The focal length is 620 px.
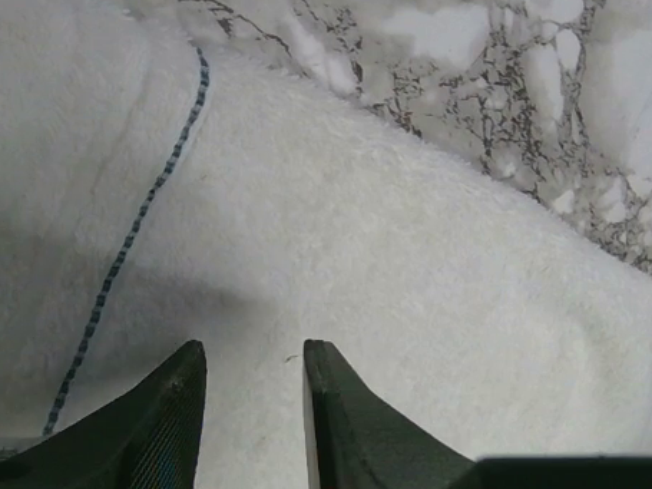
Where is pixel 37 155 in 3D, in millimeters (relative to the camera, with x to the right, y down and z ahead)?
(-56, -17, 117)

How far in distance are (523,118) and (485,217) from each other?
36 mm

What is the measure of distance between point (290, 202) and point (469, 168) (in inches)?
2.69

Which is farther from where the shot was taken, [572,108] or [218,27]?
[572,108]

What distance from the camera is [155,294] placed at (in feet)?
0.47

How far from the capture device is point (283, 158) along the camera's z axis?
15.2 cm

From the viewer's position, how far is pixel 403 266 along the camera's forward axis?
0.634 ft

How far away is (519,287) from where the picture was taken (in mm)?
236

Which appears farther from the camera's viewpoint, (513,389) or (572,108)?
(513,389)

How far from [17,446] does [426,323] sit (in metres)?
0.13

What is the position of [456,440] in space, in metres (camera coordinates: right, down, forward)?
(0.052, 0.080, 0.252)

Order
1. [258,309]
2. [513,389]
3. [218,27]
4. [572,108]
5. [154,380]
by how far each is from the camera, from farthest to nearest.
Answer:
[513,389]
[572,108]
[258,309]
[218,27]
[154,380]

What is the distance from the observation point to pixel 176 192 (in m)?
0.14

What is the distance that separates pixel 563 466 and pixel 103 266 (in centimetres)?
11.7

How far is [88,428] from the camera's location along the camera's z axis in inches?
3.46

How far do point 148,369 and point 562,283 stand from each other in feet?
0.57

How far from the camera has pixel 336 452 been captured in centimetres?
8.4

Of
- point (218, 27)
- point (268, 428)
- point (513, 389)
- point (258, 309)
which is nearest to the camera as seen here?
point (218, 27)

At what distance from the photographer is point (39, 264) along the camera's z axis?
12.5 centimetres

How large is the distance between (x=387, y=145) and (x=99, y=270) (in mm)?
83

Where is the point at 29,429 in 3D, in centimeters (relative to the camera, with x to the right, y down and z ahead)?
(-6.8, 4.2, 13.6)

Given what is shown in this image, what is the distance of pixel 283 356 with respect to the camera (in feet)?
0.58

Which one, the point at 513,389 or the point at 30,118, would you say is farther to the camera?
the point at 513,389
